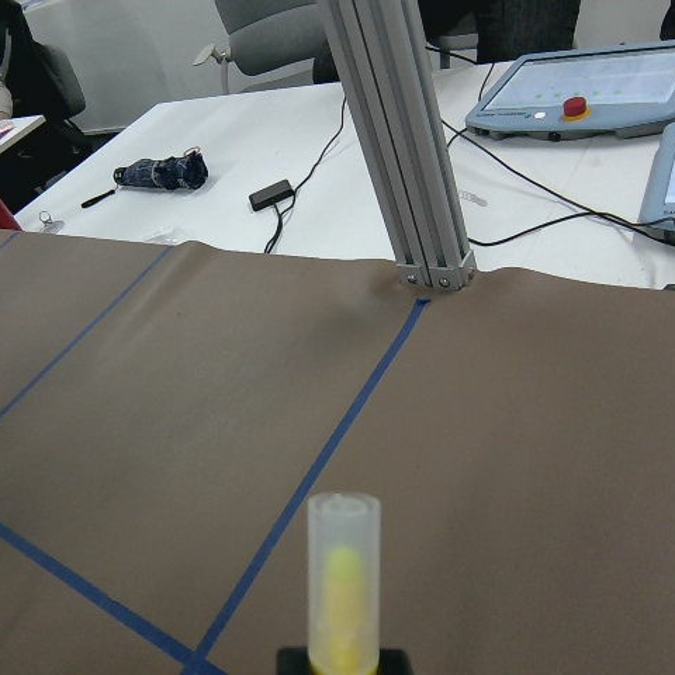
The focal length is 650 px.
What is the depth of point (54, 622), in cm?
48.5
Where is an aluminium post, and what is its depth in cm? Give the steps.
Location: (400, 141)
Edge pixels: (361, 152), (441, 130)
Apparent size = √((441 − 361)² + (152 − 130)²) = 83 px
Actual size ≈ 6.6 cm
Depth = focal length × actual size ÷ apparent size = 650 × 6.6 ÷ 83 = 51.7 cm
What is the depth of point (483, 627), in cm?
37.3
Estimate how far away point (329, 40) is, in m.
0.48
